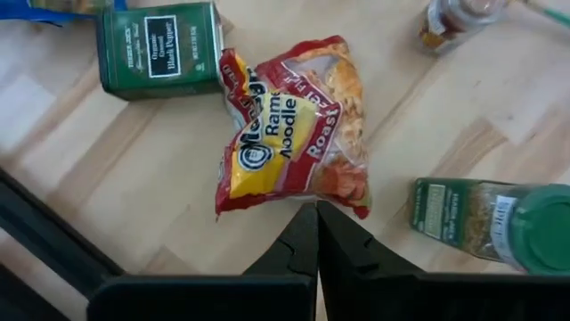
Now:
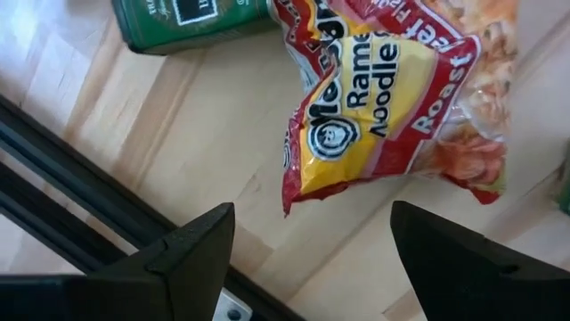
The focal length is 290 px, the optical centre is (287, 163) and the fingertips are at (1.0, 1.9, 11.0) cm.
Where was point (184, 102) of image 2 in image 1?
[138, 139]
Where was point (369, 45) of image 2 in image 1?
[279, 98]
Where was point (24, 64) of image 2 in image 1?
out of view
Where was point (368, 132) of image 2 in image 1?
[279, 153]
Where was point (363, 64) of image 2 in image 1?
[276, 109]
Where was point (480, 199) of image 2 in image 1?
[358, 214]
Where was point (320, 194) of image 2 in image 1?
[244, 203]
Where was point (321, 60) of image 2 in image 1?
[250, 113]
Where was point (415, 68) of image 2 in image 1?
[307, 114]
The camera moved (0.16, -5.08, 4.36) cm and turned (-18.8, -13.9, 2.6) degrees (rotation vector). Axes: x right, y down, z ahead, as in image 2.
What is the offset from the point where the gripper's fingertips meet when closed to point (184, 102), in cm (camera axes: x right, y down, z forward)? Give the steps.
Same point in image 1: (138, 139)
Lens distortion: small
Corrected for the turn = (138, 139) rotated by (18.8, 13.9, -2.6) degrees = (208, 49)
Shift in y = 49 - 102 = -53 px
Pixels from centre = 49 - 163 = -114 px
Depth = (focal length × move down - pixels from centre × move ahead) / shift = (290 × (-5.08) - (-114) × 4.36) / (-53) = (-1473.2 - (-497.04)) / (-53) = -976.16 / (-53) = 18.4 cm
Right of the camera = (x - centre x) × depth / focal length = (184 - 287) × 18.4 / 290 = -6.5 cm
Down from the camera = (y - centre y) × depth / focal length = (102 - 163) × 18.4 / 290 = -3.9 cm
Offset = (right, down, depth) - fingertips = (-6.5, -3.9, 18.4) - (1.0, 1.9, 11.0) = (-7.5, -5.8, 7.4) cm
Between the fingers? no
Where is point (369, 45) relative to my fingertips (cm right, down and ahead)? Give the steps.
Same point in image 1: (279, 98)
Lens distortion: small
Corrected for the turn = (279, 98) rotated by (18.8, 13.9, -2.6) degrees = (349, -19)
Shift in y = -19 - 45 = -64 px
Pixels from centre = -19 - 163 = -182 px
Depth = (focal length × move down - pixels from centre × move ahead) / shift = (290 × (-5.08) - (-182) × 4.36) / (-64) = (-1473.2 - (-793.52)) / (-64) = -679.68 / (-64) = 10.6 cm
Right of the camera = (x - centre x) × depth / focal length = (369 - 287) × 10.6 / 290 = 3.0 cm
Down from the camera = (y - centre y) × depth / focal length = (45 - 163) × 10.6 / 290 = -4.3 cm
Offset = (right, down, depth) - fingertips = (3.0, -4.3, 10.6) - (1.0, 1.9, 11.0) = (2.0, -6.2, -0.4) cm
Between the fingers? no
